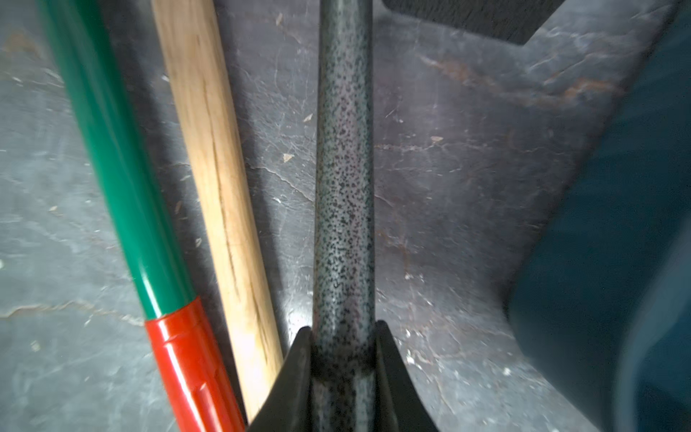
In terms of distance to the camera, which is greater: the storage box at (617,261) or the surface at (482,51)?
the surface at (482,51)
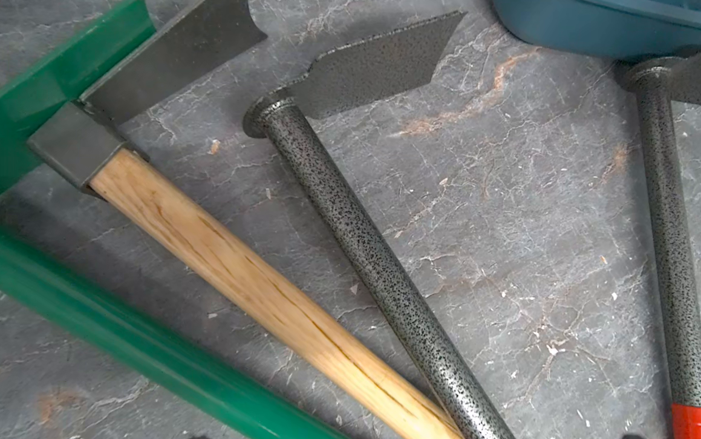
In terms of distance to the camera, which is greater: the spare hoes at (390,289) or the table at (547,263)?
the table
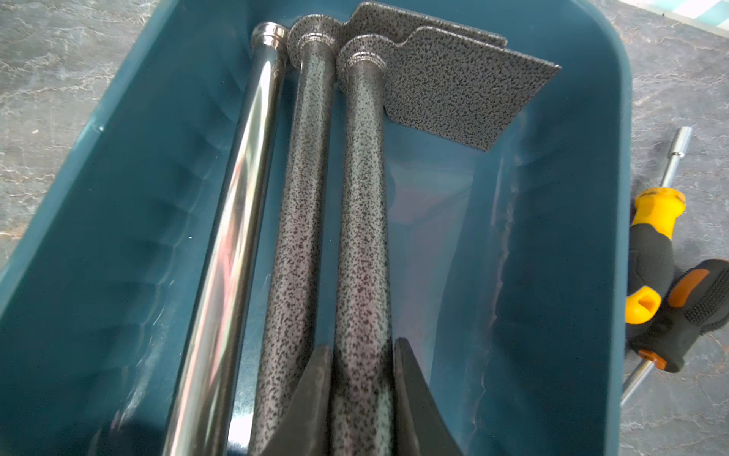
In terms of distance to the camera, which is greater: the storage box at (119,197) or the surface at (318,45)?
the surface at (318,45)
